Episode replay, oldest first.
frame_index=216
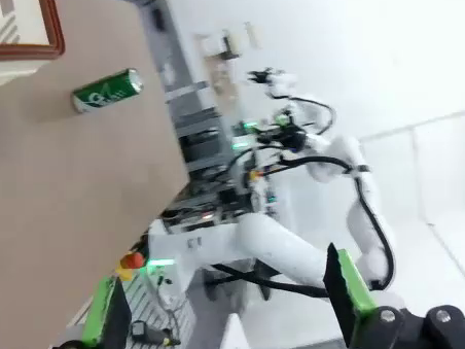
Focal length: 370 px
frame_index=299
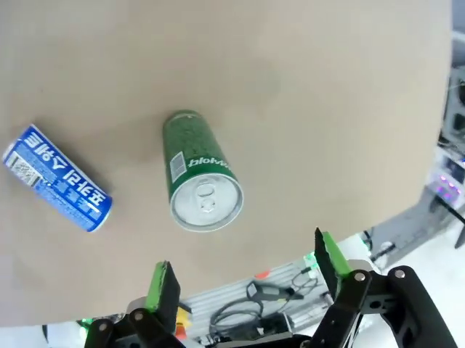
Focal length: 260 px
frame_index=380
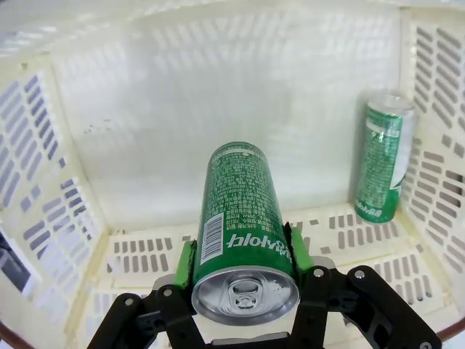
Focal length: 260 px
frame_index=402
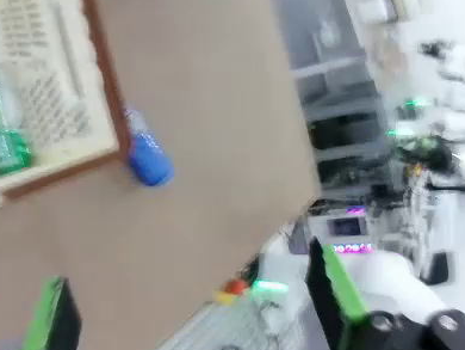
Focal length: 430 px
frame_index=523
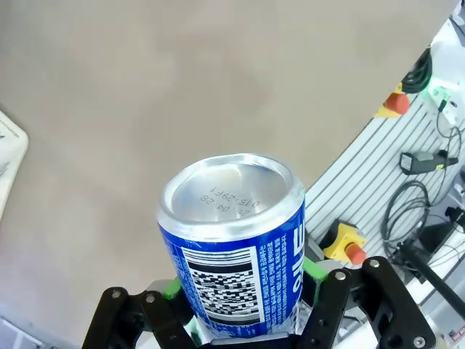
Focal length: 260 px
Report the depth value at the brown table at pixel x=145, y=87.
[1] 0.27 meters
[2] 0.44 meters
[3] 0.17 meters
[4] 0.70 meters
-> 1
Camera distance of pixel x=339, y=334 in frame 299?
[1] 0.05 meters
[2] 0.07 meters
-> 2
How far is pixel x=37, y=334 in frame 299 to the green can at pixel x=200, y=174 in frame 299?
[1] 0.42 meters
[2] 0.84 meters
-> 2
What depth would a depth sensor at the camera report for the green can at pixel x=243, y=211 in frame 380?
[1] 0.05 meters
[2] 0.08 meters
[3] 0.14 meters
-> 3
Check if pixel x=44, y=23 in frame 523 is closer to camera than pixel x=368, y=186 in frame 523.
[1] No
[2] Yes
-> 2
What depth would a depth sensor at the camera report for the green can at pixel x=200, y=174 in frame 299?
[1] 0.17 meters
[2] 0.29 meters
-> 1
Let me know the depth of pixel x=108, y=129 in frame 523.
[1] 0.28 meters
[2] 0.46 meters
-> 1
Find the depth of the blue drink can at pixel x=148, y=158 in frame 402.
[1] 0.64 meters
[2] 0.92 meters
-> 1
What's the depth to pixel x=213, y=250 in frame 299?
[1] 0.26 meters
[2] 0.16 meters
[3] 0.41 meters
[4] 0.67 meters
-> 3
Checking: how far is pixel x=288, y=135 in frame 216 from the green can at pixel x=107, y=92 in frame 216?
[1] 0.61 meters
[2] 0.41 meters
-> 1
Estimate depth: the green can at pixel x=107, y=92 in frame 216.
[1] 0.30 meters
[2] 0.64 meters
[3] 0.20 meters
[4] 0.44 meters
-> 2
